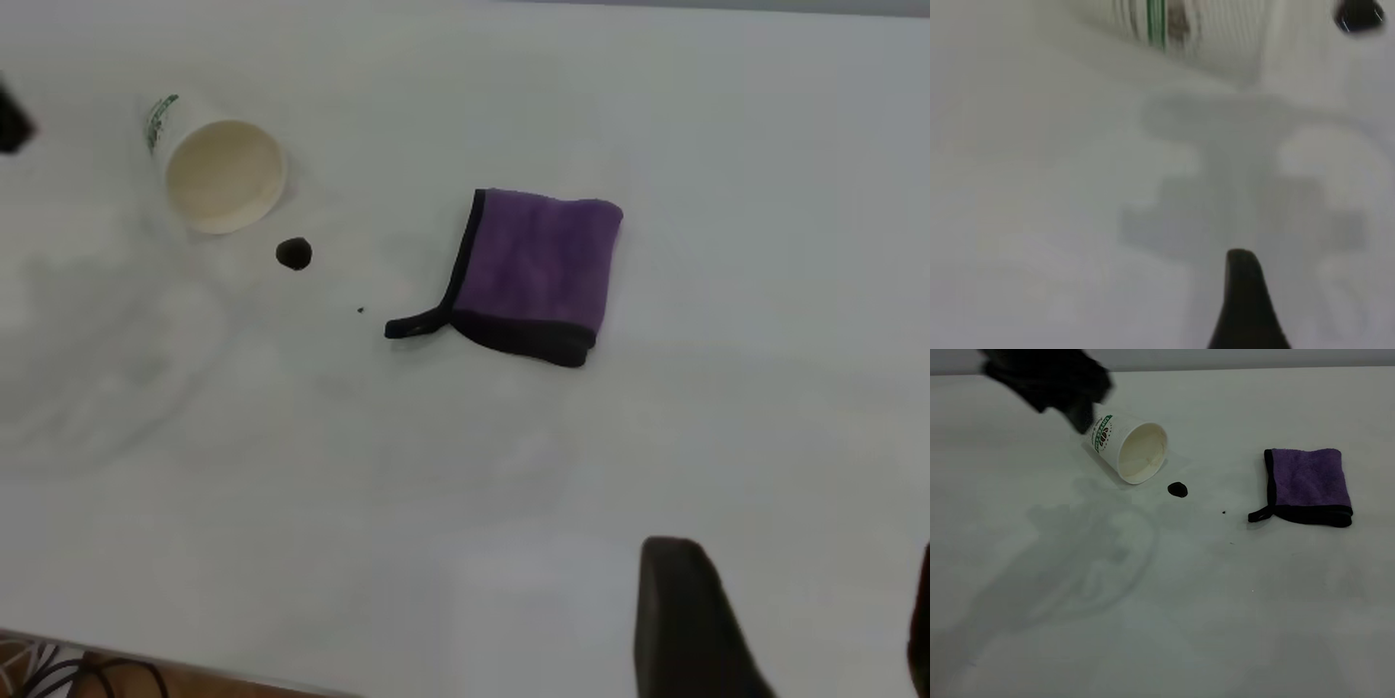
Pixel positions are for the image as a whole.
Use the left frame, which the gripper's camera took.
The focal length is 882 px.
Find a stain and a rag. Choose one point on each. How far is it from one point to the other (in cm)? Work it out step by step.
Stain: pixel (292, 254), depth ~ 63.7 cm
Rag: pixel (536, 274), depth ~ 58.9 cm
Gap in the image plane ~ 17.3 cm
Depth gap = 63.7 - 58.9 = 4.8 cm
Straight-line distance = sqrt(gap in the image plane**2 + depth gap**2) = sqrt(17.3**2 + 4.8**2) = 18.0 cm
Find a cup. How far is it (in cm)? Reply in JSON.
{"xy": [219, 172], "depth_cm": 65.9}
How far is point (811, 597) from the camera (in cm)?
47.0
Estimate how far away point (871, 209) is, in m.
0.606
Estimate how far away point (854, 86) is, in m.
0.672
